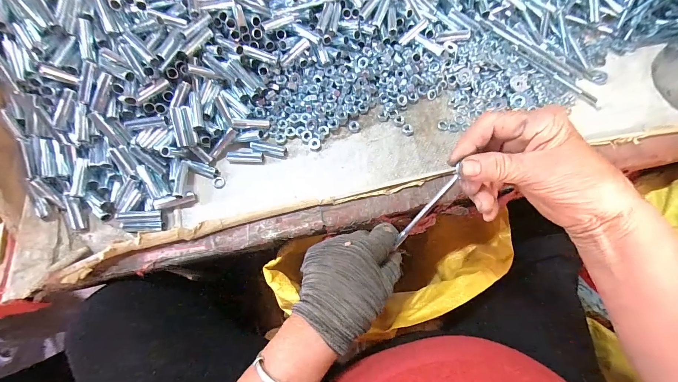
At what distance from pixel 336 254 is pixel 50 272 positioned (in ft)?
0.912

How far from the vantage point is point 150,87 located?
315 millimetres

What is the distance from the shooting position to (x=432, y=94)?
1.227 ft

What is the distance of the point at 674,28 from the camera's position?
14.93 inches

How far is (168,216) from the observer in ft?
1.059

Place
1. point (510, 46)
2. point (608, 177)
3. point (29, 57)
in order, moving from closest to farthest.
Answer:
1. point (608, 177)
2. point (29, 57)
3. point (510, 46)

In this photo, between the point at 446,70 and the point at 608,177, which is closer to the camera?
the point at 608,177

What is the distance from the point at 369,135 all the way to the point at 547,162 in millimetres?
191

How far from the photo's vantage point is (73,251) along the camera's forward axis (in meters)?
0.302

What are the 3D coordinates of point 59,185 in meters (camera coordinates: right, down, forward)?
(-0.303, -0.006, 0.314)

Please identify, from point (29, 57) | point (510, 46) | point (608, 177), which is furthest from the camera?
point (510, 46)

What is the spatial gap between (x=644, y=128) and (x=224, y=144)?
51.5 cm

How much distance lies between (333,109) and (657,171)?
0.467m

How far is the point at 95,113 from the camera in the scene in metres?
0.305

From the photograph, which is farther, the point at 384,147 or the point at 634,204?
the point at 384,147

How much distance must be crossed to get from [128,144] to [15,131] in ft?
0.329

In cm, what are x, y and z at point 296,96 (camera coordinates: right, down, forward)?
(-5.3, -11.8, 36.3)

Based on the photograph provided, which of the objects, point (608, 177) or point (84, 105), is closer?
point (608, 177)

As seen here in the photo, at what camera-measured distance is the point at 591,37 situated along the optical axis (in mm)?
396

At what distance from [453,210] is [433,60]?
191 mm

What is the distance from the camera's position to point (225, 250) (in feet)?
1.040

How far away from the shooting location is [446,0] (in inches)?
14.59

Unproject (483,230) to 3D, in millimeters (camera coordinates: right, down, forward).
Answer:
(214, 58, 429)
